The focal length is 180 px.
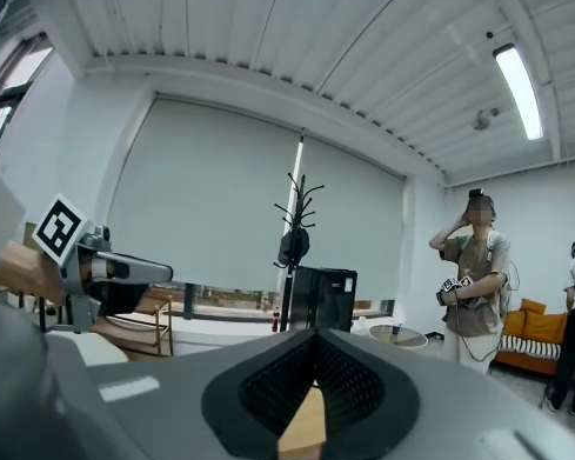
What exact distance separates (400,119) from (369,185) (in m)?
0.94

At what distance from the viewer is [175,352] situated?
1.21m

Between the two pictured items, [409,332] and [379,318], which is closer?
[409,332]

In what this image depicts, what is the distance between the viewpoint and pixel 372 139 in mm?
1959

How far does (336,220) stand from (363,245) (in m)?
0.48

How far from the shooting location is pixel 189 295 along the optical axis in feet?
5.03

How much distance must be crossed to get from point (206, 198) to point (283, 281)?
1087mm

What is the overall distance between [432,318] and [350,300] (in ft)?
6.83

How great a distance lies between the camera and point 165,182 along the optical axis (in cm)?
155.0

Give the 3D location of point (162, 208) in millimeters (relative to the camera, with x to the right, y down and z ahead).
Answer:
(-1146, -201, 1522)

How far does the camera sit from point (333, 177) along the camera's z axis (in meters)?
2.04

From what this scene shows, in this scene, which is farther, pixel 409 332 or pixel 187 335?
pixel 409 332

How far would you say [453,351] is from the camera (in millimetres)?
697

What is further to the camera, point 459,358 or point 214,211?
point 214,211

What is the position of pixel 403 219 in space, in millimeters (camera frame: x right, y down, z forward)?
(1727, -181, 2309)

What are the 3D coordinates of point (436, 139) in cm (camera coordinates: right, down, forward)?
(196.7, -129.7, 177.4)

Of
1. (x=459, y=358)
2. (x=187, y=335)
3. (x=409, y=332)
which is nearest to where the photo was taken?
(x=459, y=358)

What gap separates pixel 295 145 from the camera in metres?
1.96

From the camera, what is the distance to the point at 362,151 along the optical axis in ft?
7.17

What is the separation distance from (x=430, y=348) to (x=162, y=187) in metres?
3.69

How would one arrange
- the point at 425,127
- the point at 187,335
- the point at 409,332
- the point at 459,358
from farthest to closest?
1. the point at 425,127
2. the point at 409,332
3. the point at 187,335
4. the point at 459,358

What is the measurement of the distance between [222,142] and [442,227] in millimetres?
3430

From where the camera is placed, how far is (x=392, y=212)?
226.5 cm
